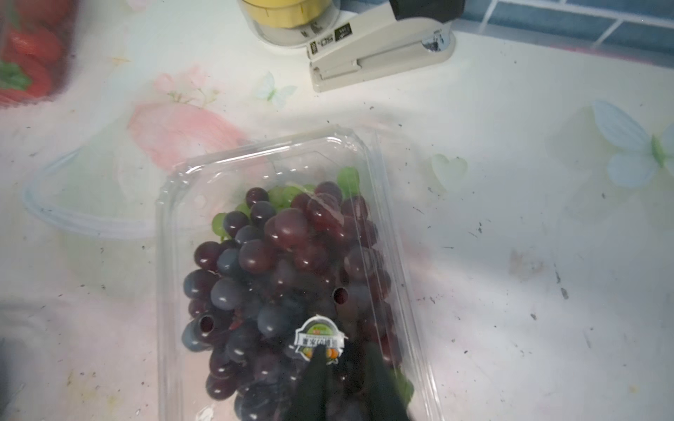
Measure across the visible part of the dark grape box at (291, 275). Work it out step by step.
Real size ≈ 22.9 cm
Edges: (158, 278), (404, 273)
Size in pixels = sqrt((404 - 158)^2 + (278 - 273)^2) = 246 px
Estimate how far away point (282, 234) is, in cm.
13.5
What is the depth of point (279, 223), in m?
0.135
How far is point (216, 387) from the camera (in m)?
0.136
